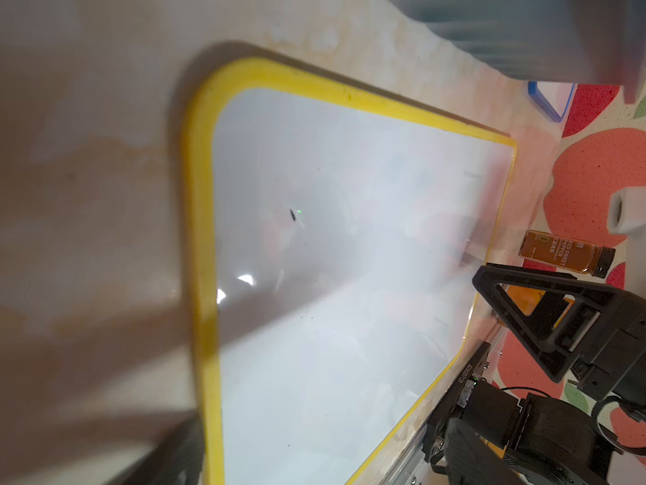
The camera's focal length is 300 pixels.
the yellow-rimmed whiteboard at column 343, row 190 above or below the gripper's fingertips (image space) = Above.
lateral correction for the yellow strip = Left.
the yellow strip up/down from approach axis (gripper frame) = Up 3.7 in.
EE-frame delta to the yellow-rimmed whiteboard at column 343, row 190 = Right 0.2 in, up 2.4 in and forward 1.7 in.
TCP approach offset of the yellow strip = 0.7 in.
